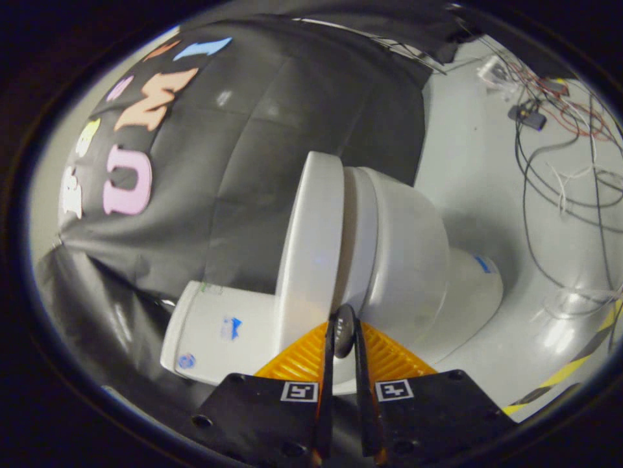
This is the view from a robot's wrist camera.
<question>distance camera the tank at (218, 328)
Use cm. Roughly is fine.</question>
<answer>43 cm</answer>
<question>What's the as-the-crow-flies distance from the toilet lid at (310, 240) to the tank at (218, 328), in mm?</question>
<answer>436 mm</answer>
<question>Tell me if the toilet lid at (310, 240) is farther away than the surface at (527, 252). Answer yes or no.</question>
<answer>no</answer>
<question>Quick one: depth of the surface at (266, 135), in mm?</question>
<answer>617 mm</answer>
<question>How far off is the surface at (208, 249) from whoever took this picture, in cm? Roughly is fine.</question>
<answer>73 cm</answer>
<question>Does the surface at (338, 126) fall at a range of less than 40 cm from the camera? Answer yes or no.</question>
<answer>no</answer>
